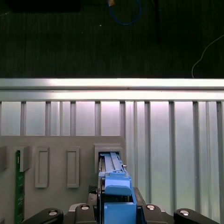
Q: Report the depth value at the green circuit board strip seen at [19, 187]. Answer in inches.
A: 10.1
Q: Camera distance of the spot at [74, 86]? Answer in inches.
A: 11.6
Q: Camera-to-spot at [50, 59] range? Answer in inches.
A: 42.7
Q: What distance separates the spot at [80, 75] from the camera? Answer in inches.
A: 42.9
